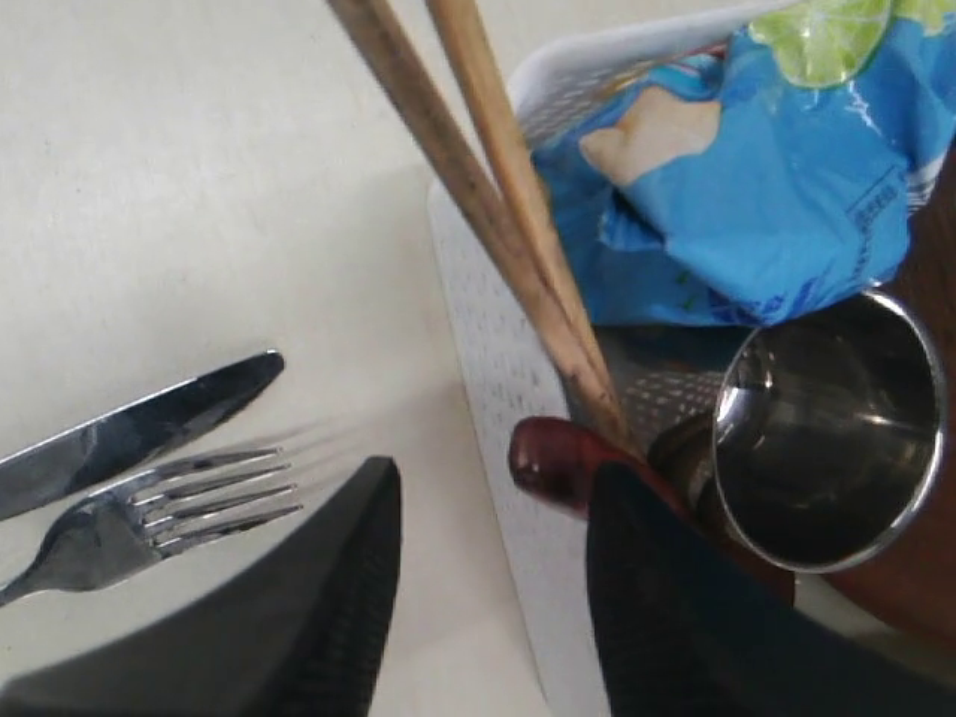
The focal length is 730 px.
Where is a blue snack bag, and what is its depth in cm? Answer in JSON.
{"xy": [762, 178], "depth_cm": 13.2}
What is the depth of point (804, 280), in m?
0.137
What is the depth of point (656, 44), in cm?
15.1
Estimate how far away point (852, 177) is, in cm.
14.5
